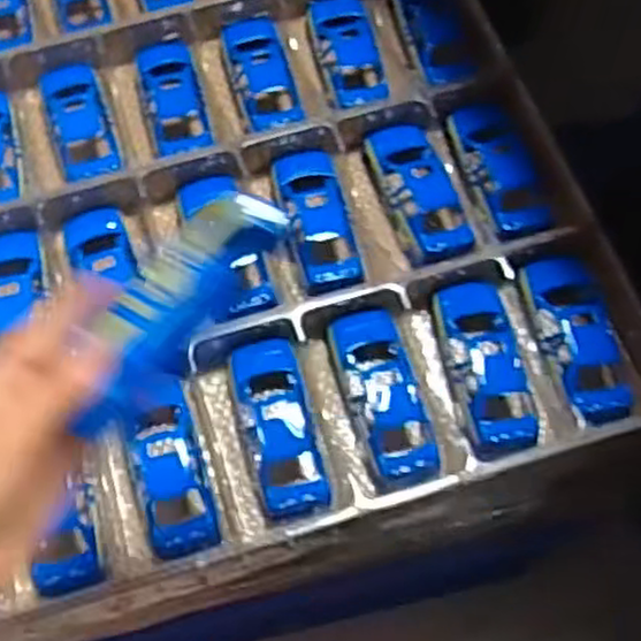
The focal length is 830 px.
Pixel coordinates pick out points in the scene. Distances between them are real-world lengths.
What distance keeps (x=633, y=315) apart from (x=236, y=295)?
0.295 metres

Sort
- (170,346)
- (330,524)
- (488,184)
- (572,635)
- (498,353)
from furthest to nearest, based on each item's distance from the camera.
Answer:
1. (572,635)
2. (488,184)
3. (498,353)
4. (330,524)
5. (170,346)

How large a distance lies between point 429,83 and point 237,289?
0.248 meters

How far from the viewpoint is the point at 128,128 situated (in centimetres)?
70.4

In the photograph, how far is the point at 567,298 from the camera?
2.134 ft

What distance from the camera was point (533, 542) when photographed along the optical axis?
3.085ft

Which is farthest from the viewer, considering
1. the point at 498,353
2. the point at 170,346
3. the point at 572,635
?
the point at 572,635

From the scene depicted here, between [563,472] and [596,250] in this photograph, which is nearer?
[596,250]

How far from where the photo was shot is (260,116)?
69.5 cm

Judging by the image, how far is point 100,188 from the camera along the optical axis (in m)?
0.650

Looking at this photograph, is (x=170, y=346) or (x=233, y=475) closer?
(x=170, y=346)

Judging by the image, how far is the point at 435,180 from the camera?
662 millimetres

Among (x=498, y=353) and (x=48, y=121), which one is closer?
(x=498, y=353)

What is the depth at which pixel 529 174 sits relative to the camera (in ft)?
2.215

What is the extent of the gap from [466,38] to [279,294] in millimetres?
285

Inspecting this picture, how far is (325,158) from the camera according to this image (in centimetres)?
66.8

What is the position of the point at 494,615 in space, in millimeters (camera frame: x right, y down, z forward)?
(190, 323, 942)

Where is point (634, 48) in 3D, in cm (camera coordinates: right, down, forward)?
(41.6, -36.1, 113.2)

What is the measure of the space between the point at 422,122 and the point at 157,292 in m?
0.401

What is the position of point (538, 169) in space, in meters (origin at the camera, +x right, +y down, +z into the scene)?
(0.172, -0.120, 0.672)

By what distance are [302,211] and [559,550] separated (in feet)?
1.687

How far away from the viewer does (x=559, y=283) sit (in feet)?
2.114

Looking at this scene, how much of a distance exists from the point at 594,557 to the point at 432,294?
451 mm
